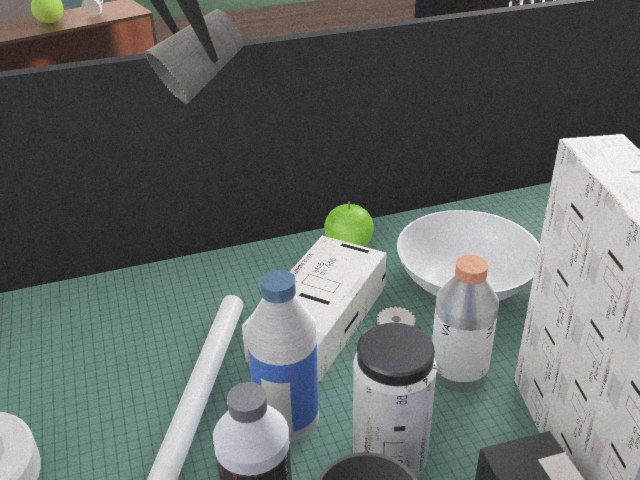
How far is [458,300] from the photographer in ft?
2.195

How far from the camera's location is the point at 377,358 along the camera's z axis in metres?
0.567

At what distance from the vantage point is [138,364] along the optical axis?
0.765 meters

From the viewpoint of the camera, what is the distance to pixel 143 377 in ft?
2.455

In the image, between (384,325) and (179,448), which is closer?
(384,325)

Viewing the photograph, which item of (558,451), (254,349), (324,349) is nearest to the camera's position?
(558,451)

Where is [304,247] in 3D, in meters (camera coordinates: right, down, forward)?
(-0.021, 0.010, 0.939)

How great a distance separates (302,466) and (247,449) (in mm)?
128

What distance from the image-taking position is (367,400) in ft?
1.898

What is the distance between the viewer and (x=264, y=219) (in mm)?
1079

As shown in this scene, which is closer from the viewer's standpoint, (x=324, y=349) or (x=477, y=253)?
(x=324, y=349)

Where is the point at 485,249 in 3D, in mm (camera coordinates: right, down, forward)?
(211, 12, 905)

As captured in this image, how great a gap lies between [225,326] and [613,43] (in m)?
0.769

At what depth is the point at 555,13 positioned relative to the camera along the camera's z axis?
104.7cm

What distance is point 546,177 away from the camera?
1.218 meters

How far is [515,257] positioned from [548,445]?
0.340m

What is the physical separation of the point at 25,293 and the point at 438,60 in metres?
0.645
